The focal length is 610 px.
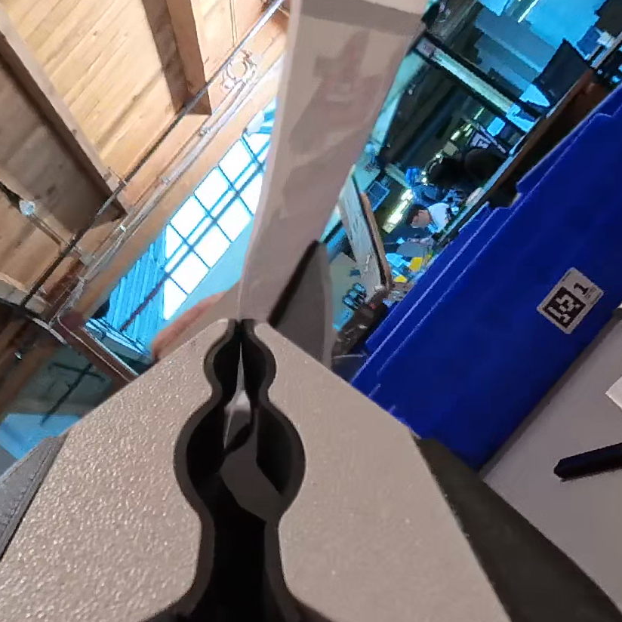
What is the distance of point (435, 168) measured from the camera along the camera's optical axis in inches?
189.12

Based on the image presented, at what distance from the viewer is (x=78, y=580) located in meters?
0.066

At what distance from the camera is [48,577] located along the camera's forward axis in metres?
0.066

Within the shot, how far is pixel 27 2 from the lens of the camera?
11.444ft

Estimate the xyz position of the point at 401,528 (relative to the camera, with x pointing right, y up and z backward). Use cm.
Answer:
(1.2, -2.9, -7.8)

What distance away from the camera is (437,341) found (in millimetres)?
451

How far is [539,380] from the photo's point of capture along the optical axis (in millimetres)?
459

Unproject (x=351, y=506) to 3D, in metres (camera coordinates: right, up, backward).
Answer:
(0.005, -0.027, -0.081)

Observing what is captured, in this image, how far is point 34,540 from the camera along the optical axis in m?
0.070

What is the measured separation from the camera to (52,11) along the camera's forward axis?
367.8 cm

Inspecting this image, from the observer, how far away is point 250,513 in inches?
8.35
